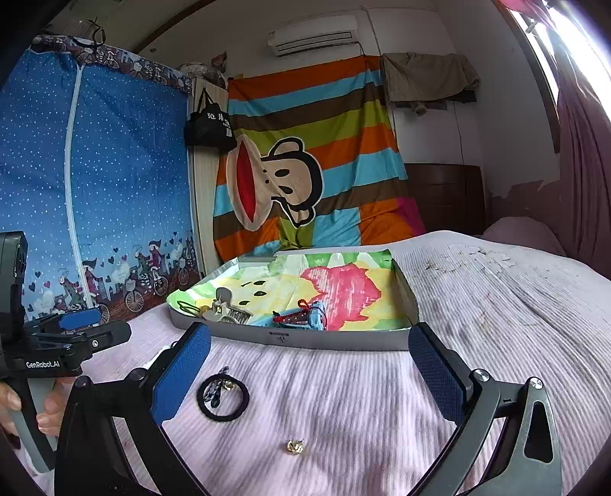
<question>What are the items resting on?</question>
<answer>They are on a bed with a pale, ribbed cover.</answer>
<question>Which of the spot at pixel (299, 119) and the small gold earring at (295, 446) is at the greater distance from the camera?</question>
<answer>The spot at pixel (299, 119).</answer>
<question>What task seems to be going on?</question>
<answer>Sorting small accessories into a tray</answer>
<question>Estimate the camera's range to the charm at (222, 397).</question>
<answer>Roughly 18.9 centimetres.</answer>
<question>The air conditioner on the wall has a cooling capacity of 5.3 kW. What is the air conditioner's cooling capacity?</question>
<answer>5.3 kW</answer>
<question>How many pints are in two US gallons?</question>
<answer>16 pints</answer>
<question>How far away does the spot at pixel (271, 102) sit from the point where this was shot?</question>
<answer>Roughly 150.6 centimetres.</answer>
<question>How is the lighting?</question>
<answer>The room is lit by daylight, with the window at the upper right overexposed.</answer>
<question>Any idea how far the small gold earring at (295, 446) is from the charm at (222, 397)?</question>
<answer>Roughly 8.9 centimetres.</answer>
